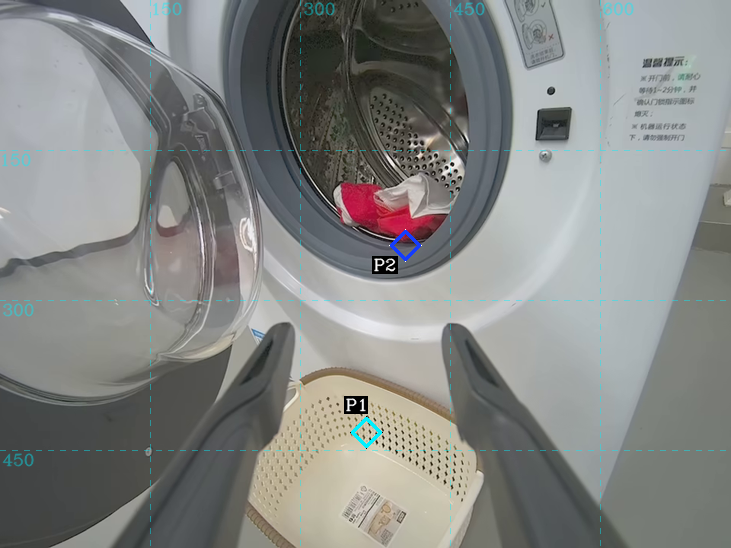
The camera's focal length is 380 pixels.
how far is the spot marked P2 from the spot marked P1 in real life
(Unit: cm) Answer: 31.1
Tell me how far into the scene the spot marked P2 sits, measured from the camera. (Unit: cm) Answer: 48.1
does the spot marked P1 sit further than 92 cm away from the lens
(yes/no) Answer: No
